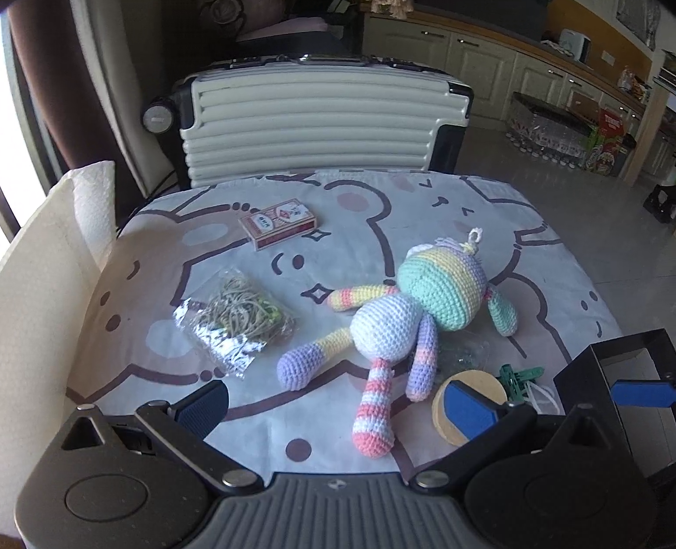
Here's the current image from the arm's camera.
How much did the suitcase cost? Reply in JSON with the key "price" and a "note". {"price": null, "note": "The photo can't show what the suitcase cost."}
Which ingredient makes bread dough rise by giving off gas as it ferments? Yeast.
depth check: the spot at pixel (x=411, y=288) vs the cream suitcase @ (x=311, y=119), which is farther
Tell me briefly. The cream suitcase @ (x=311, y=119), I'd say.
At what distance from the camera does the red card box @ (x=278, y=222) appear? Tell me briefly. 414 mm or so.
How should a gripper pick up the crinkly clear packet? Pinch it gently around the bundle inside so that the thin plastic doesn't tear or slip.
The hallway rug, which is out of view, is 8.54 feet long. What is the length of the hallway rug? The hallway rug is 8.54 feet long.
how far away is the spot at pixel (x=220, y=155) from the camera in this shot
Tell me briefly. Roughly 473 mm from the viewpoint.
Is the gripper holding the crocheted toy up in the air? No, it's lying down.
